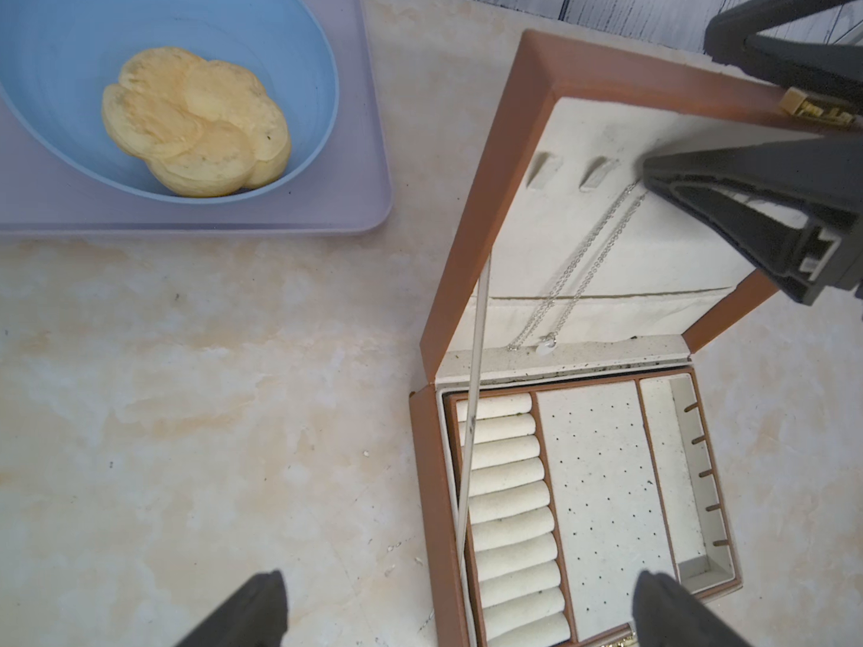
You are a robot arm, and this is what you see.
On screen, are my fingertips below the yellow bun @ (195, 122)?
yes
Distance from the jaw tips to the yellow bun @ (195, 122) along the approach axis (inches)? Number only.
8.6
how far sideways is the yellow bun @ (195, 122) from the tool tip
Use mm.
left: 155
